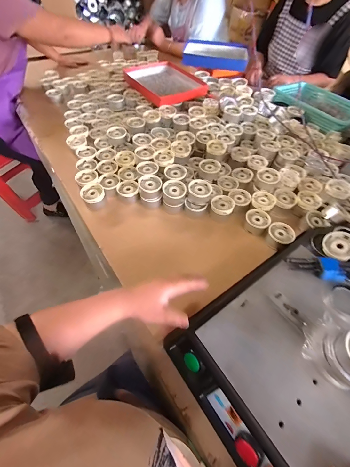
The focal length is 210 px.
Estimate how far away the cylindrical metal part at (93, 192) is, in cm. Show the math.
Edge pixels: (79, 193), (105, 193)
True span ~ 7.6 cm
Span in the image = 105 - 79 = 26 px
Distance from the camera = focal length * true span / span in the image = 210 * 7.6 / 26 = 61.4 cm
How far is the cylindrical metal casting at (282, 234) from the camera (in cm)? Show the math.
Edge pixels: (265, 236), (296, 236)
True span ~ 8.6 cm
Span in the image = 296 - 265 = 31 px
Distance from the camera = focal length * true span / span in the image = 210 * 8.6 / 31 = 58.3 cm
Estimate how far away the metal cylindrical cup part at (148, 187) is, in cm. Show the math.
Edge pixels: (150, 175), (150, 200)
True span ~ 7.6 cm
Span in the image = 200 - 175 = 25 px
Distance from the camera = focal length * true span / span in the image = 210 * 7.6 / 25 = 63.8 cm
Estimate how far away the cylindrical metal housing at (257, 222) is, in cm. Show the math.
Edge pixels: (244, 221), (271, 221)
True span ~ 7.8 cm
Span in the image = 271 - 244 = 27 px
Distance from the camera = focal length * true span / span in the image = 210 * 7.8 / 27 = 60.7 cm
